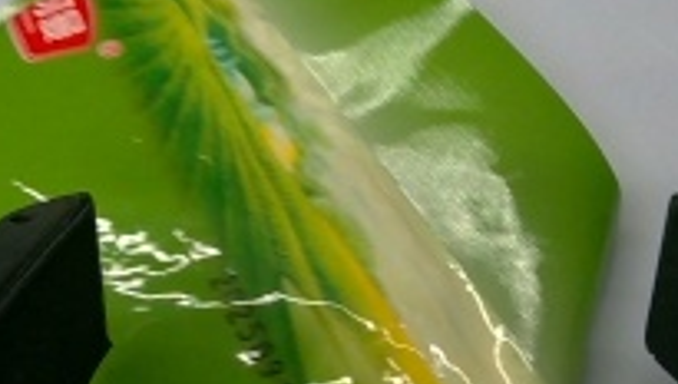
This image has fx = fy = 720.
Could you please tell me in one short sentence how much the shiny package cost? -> I'm sorry, but the photo doesn't show what it cost.
Kindly provide the distance between the surface at (x=527, y=382) and the surface at (x=124, y=206). Measure in centimeters. -> 7.1 cm.
how far is it the surface at (x=180, y=180) to the green bag at (x=276, y=309)
Measure in centimeters. -> 2.8 cm.
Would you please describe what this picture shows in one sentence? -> The picture shows a close-up of a glossy, mostly green plastic package with a red logo and a yellow, green and pale design, lying on a light grey surface between two black gripper fingers.
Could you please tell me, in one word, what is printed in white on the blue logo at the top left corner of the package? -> Red
